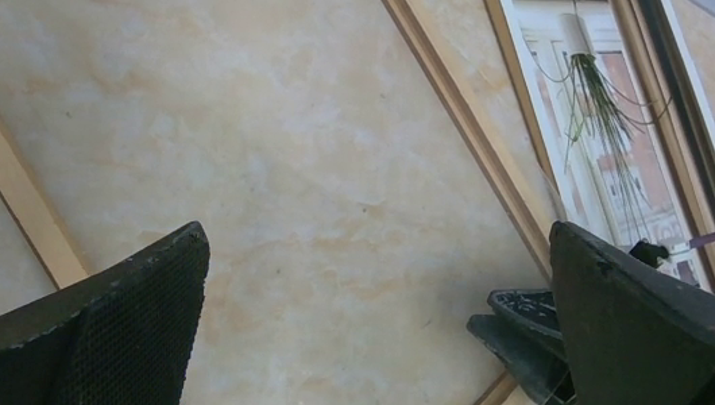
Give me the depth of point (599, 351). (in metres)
0.116 metres
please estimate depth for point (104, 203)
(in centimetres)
34.6 centimetres
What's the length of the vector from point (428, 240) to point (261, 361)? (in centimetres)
15.5 centimetres
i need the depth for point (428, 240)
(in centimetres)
45.0 centimetres
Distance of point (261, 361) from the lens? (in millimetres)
371 millimetres
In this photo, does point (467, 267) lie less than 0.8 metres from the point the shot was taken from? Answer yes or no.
yes
